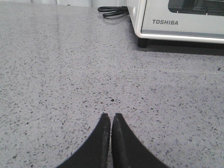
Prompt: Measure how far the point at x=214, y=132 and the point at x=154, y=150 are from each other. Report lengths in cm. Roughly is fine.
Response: 6

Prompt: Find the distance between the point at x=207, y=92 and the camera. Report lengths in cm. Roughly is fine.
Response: 22

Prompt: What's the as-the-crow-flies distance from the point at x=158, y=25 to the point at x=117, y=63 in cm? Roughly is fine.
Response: 9

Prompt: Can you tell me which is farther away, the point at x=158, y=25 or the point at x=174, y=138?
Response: point at x=158, y=25

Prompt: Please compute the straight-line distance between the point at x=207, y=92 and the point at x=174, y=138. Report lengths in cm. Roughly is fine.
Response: 9

